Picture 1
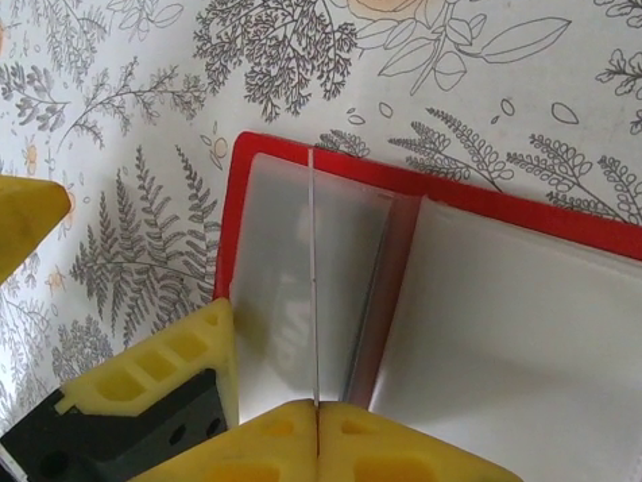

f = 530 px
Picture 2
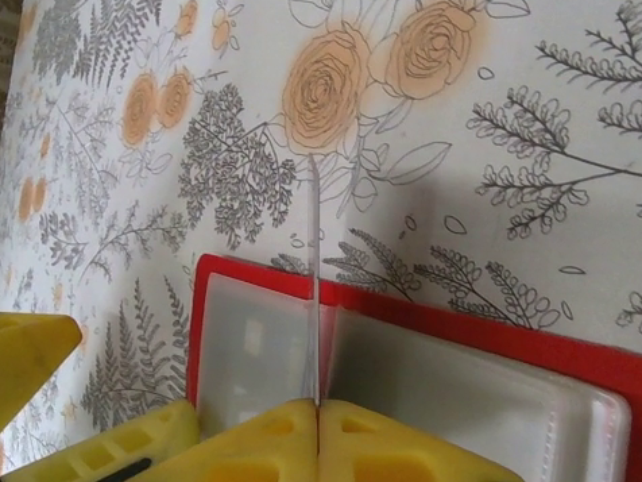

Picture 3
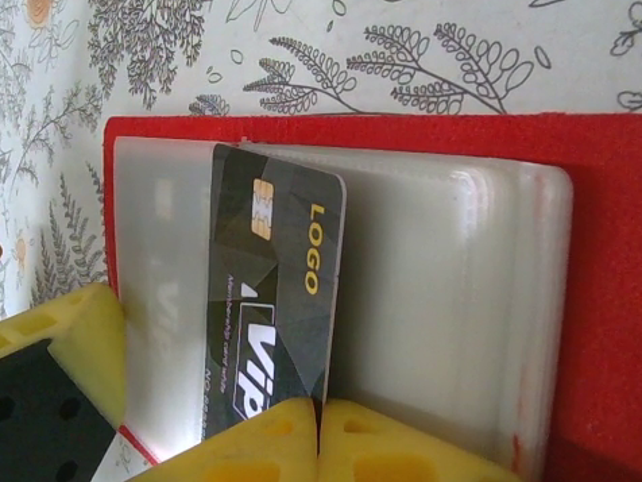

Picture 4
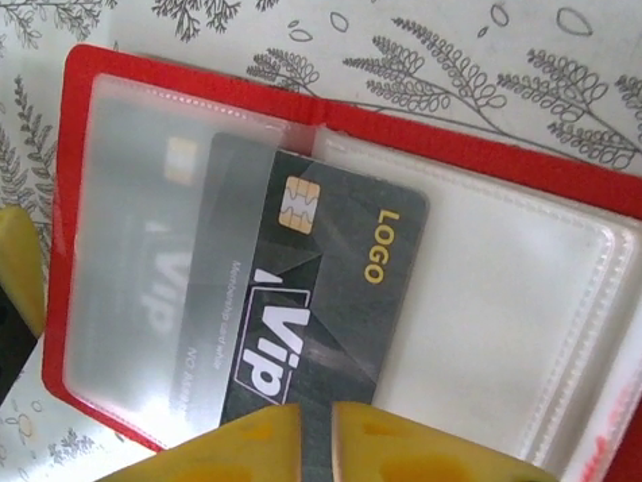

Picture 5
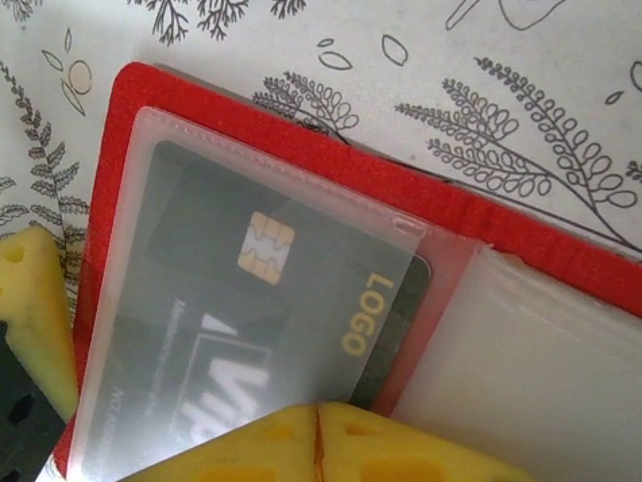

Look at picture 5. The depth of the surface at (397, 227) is 3 in.
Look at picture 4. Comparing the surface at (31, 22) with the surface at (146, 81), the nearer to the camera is the surface at (146, 81).
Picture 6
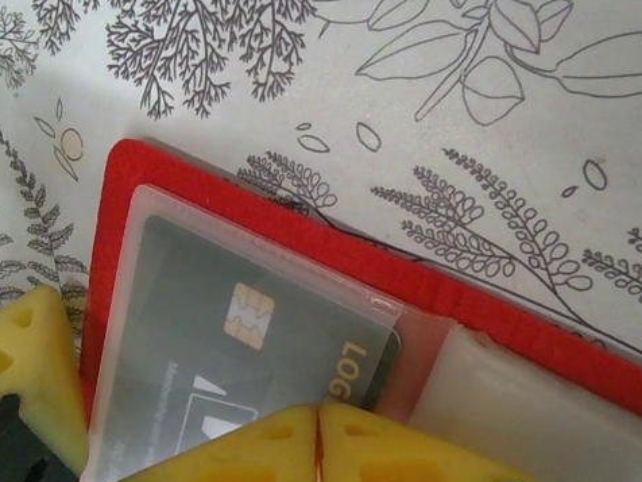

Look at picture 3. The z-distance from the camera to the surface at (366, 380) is 4 in.
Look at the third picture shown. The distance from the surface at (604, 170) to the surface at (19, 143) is 11 in.
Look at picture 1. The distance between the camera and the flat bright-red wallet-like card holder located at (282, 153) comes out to 7 in.
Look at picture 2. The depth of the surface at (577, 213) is 4 in.
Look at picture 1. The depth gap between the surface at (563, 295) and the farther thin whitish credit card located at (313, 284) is 1 in.
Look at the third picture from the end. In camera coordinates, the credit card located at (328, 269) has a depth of 5 in.
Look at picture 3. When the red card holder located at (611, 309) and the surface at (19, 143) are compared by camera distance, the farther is the surface at (19, 143).
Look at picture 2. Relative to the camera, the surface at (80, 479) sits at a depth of 6 in.
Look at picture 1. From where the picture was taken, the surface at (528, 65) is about 5 in away.
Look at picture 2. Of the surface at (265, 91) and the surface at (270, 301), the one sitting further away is the surface at (265, 91).
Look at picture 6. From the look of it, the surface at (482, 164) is 3 in from the camera.
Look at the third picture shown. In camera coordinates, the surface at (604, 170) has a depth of 3 in.
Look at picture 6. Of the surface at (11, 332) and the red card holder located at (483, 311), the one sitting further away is the surface at (11, 332).
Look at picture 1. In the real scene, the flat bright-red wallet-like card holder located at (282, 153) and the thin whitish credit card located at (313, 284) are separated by 2 in, point to point.
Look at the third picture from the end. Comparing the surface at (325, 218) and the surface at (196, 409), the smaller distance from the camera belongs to the surface at (325, 218).
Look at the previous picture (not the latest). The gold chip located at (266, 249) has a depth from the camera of 4 in.
